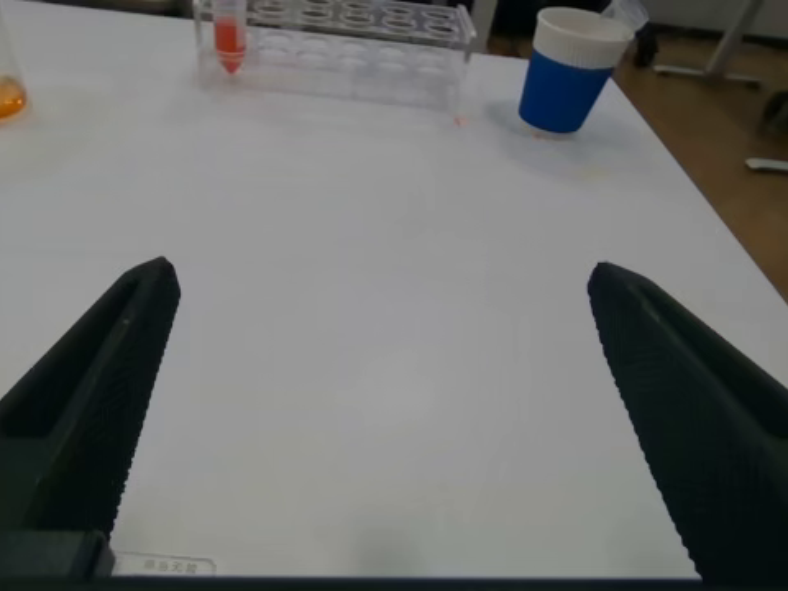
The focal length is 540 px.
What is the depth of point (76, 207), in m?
0.351
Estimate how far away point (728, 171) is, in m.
2.011
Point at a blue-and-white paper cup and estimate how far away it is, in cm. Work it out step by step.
Position in the image: (583, 40)
Edge pixels: (530, 63), (605, 78)
Apparent size = sqrt((605 - 530)^2 + (78 - 63)^2) = 76 px
True size ≈ 6.2 cm
Distance from the camera = focal length * true size / apparent size = 540 * 6.2 / 76 = 44.1 cm
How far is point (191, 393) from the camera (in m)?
0.257
